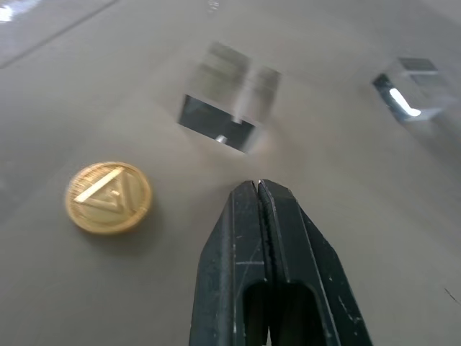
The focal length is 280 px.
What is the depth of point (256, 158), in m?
0.129
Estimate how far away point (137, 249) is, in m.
0.094
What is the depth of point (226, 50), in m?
0.141
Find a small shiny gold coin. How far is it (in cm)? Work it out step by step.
Location: (109, 194)
Edges: (65, 198), (150, 198)
Size in pixels = 150 − 65 = 85 px
True size ≈ 2.8 cm
Distance = focal length × true size / size in pixels = 280 × 2.8 / 85 = 9.2 cm
